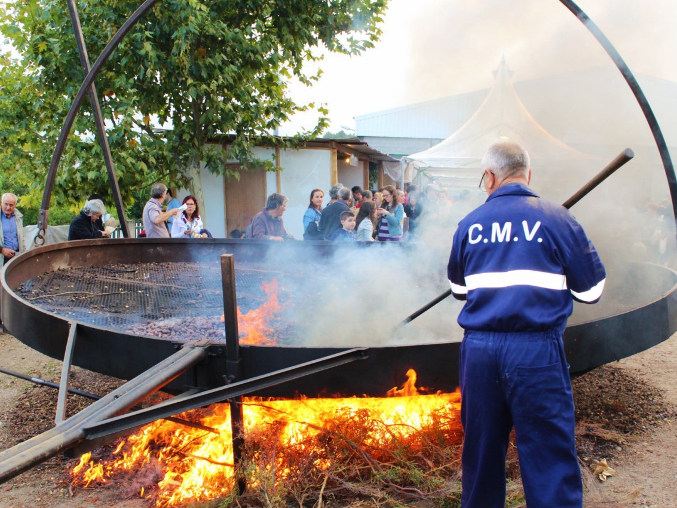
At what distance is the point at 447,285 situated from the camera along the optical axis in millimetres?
4471

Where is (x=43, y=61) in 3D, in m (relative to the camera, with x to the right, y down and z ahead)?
(-4.24, -2.77, 7.32)

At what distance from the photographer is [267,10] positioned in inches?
317

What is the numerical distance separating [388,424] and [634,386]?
2542 millimetres

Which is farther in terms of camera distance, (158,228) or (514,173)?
(158,228)

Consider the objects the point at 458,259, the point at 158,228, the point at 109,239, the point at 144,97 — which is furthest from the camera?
the point at 144,97

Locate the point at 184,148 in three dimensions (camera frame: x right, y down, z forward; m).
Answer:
(-2.61, -1.78, 8.64)

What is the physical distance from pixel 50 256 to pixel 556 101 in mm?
6887

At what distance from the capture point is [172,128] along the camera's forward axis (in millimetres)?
8717

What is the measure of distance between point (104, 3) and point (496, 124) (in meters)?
8.08

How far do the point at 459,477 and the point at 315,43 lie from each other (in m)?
7.79

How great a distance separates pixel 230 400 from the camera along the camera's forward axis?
97.4 inches

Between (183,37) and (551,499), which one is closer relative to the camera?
(551,499)

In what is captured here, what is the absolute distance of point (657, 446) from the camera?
3.23m

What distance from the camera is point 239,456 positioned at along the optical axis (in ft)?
8.48

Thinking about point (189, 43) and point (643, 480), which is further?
point (189, 43)

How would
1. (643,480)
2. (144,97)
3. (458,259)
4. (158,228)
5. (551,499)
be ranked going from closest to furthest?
(551,499)
(458,259)
(643,480)
(158,228)
(144,97)

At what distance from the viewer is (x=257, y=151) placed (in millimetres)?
11026

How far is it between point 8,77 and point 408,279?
285 inches

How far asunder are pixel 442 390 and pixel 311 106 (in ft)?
26.5

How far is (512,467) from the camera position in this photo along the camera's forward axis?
2834mm

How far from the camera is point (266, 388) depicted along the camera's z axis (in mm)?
2223

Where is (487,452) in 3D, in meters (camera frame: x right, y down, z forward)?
(0.58, 0.78, 2.02)
